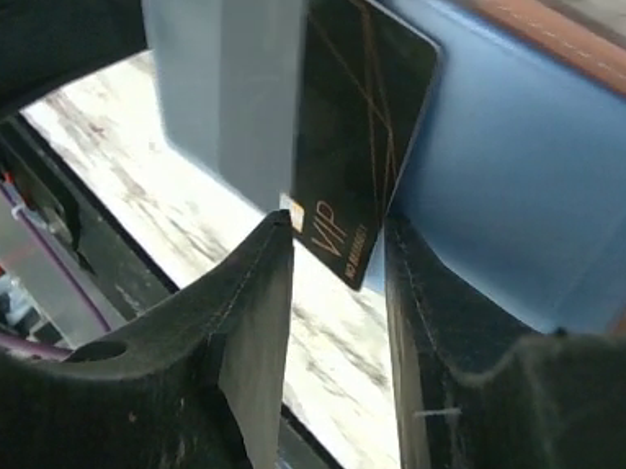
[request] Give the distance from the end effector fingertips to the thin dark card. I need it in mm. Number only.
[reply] 39
